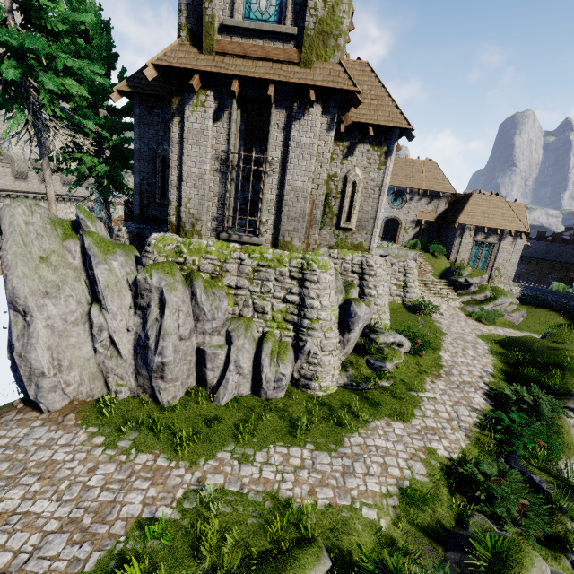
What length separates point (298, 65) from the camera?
9883 millimetres

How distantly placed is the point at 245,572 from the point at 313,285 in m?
7.89

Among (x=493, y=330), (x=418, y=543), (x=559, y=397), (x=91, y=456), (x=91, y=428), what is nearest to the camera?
(x=418, y=543)

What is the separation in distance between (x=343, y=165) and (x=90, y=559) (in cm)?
1489

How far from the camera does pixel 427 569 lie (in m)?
5.54

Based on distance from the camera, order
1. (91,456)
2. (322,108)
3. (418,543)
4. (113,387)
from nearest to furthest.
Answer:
(418,543) → (91,456) → (113,387) → (322,108)

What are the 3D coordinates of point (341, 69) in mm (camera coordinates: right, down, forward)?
(1868, -7489, 9883)

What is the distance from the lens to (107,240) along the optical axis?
1101cm

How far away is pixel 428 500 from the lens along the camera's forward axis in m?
7.45

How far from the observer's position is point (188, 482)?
23.2 feet

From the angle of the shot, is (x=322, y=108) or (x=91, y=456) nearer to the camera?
(x=91, y=456)

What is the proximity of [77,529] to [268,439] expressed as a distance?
185 inches

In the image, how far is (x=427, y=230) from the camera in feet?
103

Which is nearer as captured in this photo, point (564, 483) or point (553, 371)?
point (564, 483)

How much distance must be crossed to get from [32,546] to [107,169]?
14.6 meters

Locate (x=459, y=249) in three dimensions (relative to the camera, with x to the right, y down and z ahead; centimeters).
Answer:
(1727, -372, 2870)

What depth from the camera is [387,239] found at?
36.9 m

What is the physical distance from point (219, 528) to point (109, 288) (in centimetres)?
786

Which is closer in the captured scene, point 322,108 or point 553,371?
point 322,108

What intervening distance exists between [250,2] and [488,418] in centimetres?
1694

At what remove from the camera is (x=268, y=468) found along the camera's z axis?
7.71 m

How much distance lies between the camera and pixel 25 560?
541 centimetres

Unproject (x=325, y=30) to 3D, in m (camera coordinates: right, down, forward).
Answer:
(1.30, -8.76, 9.79)
